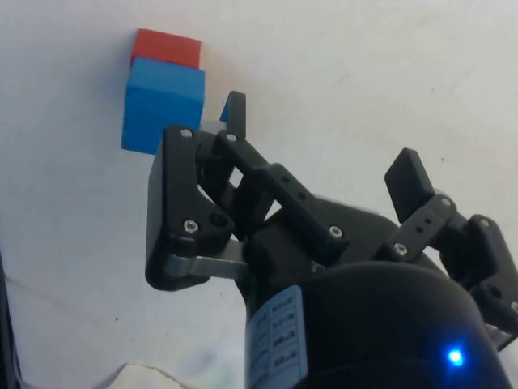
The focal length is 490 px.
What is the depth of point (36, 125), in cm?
43.4
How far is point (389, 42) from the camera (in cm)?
40.7
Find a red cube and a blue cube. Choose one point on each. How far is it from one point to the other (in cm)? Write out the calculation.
Red cube: at (155, 44), depth ≈ 36.9 cm
Blue cube: at (164, 91), depth ≈ 32.0 cm
Offset across the image ≈ 4.8 cm
Depth offset = 36.9 - 32.0 = 4.9 cm
Total distance = √(offset across the image² + depth offset²) = √(4.8² + 4.9²) = 6.9 cm
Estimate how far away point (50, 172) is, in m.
0.464
